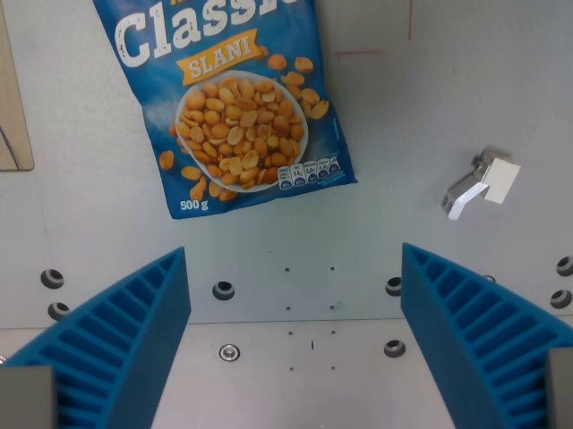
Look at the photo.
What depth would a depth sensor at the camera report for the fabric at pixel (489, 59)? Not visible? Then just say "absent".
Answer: absent
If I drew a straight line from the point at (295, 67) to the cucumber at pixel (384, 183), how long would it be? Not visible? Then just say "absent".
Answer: absent
